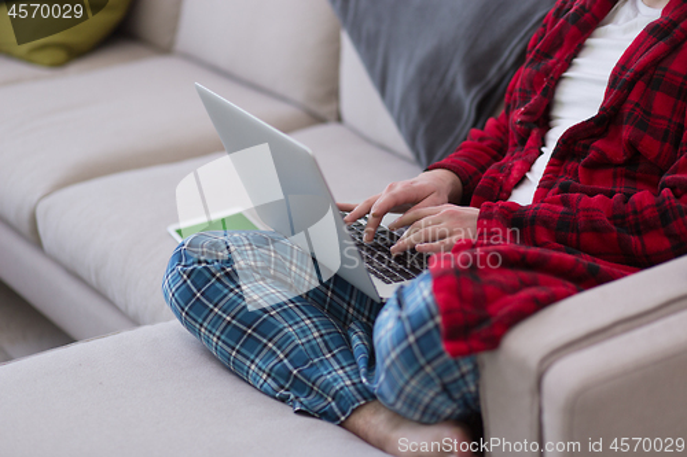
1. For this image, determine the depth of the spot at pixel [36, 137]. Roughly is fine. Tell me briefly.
Roughly 2.6 m from the viewpoint.
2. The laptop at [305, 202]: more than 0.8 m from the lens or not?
Yes
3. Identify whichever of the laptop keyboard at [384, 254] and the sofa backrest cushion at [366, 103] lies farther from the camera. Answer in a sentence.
The sofa backrest cushion lies farther out.
